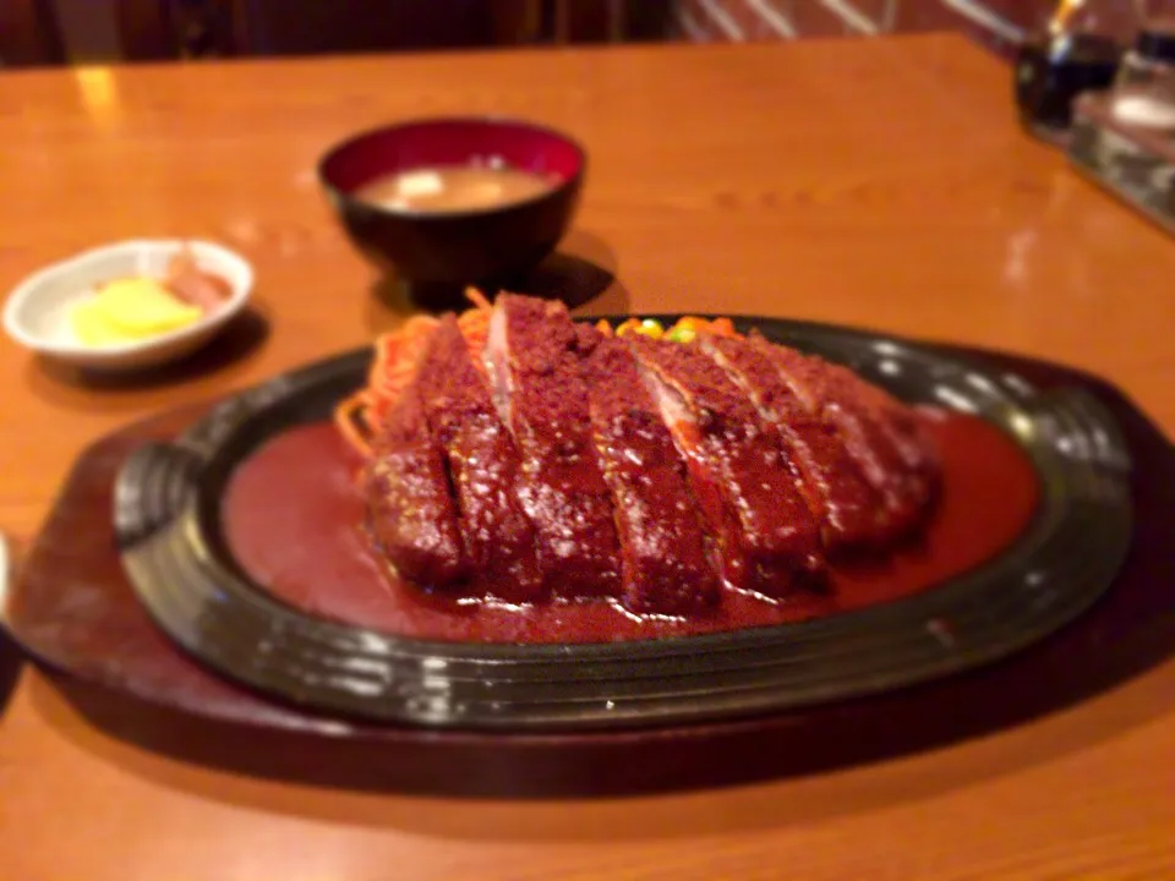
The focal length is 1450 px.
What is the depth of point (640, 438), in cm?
32.3
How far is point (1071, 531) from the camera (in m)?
0.52
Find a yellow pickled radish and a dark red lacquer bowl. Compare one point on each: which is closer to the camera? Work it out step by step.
Yellow pickled radish: at (130, 312), depth ≈ 66.1 cm
Dark red lacquer bowl: at (455, 230), depth ≈ 57.0 cm
Comparison: 57.0 < 66.1
Closer: dark red lacquer bowl
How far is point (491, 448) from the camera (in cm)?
33.3
